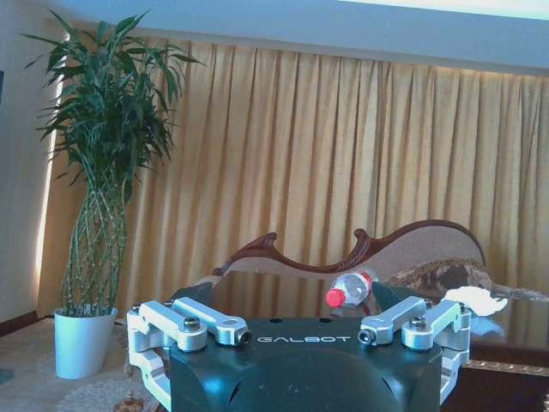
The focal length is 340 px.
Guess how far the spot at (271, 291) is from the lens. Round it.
approx. 29in
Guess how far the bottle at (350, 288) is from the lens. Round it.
approx. 26in
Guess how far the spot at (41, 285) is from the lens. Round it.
approx. 103in
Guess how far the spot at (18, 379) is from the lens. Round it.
approx. 71in
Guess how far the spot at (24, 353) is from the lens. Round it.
approx. 82in
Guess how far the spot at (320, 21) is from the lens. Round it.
approx. 84in
